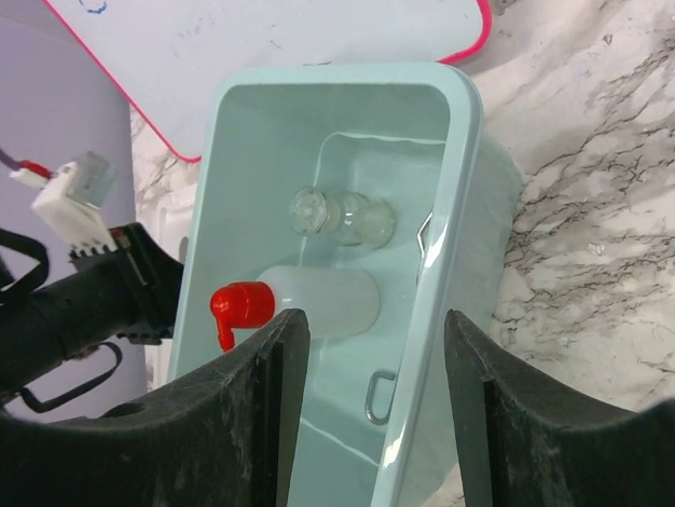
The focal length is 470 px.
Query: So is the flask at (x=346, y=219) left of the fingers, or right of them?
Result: Left.
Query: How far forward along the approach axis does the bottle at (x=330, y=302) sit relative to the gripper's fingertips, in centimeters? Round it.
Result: 13 cm.
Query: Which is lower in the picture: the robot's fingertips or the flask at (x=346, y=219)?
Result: The robot's fingertips.
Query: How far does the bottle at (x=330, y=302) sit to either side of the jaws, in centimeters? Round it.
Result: Left 4 cm.
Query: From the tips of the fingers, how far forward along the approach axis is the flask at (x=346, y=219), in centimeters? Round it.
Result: 19 cm.
